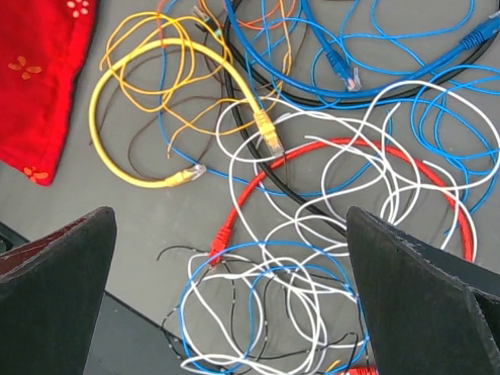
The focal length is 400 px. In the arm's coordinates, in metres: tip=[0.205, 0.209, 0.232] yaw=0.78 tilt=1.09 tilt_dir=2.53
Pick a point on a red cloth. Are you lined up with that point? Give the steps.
Red cloth: at (5, 21)
Spot straight below the gripper: (311, 227)
Gap right in the image ≈ -0.302 m
Gap up in the image ≈ 0.211 m
Image right, in the arm's axes = (cos(yaw), sin(yaw)) = (cos(0.78), sin(0.78)) = (0.711, 0.703)
Image up, in the arm's axes = (-sin(yaw), cos(yaw)) = (-0.703, 0.711)
Move = gap right × image right + gap up × image up = -0.302 × (0.711, 0.703) + 0.211 × (-0.703, 0.711) = (-0.363, -0.062) m
Target = tip + move = (0.205, 0.209) + (-0.363, -0.062) = (-0.158, 0.147) m
Distance to move = √((-0.363)² + (-0.062)²) = 0.368 m
Lined up (within 0.02 m)? 0.368 ≥ 0.02, so no
